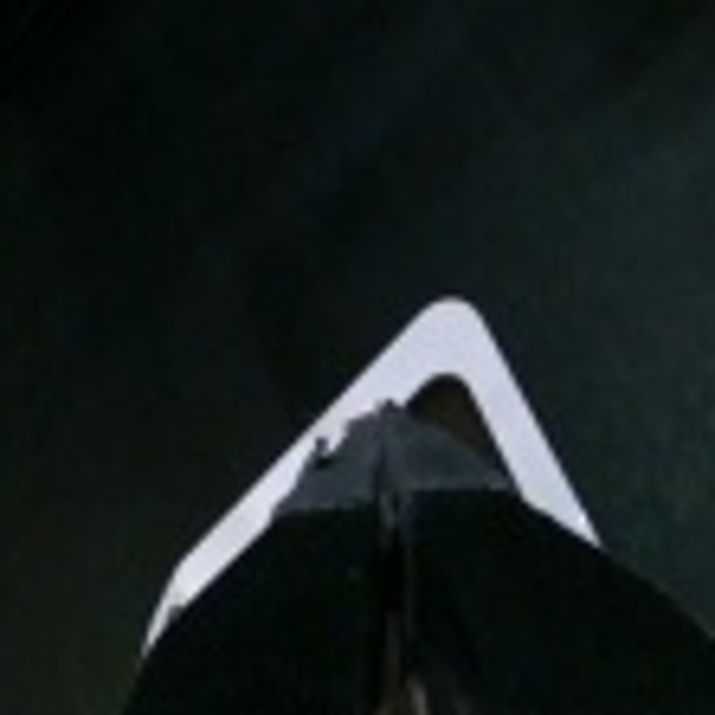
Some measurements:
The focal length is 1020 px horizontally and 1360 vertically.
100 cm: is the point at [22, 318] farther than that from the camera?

no

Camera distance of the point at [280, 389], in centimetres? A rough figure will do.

around 45 cm

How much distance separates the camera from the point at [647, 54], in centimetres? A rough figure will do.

around 41 cm

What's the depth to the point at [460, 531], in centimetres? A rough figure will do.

around 11 cm

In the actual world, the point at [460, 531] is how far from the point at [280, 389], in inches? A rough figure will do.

around 14 in

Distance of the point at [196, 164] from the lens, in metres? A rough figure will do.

around 0.54 m

